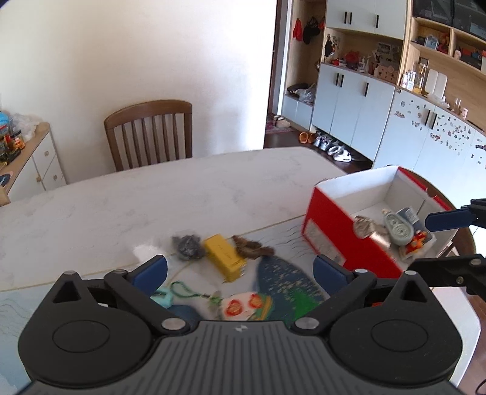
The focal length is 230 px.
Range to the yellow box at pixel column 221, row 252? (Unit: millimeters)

327 millimeters

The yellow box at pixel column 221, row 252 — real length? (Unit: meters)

0.075 meters

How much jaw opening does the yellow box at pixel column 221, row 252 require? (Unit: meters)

0.039 meters

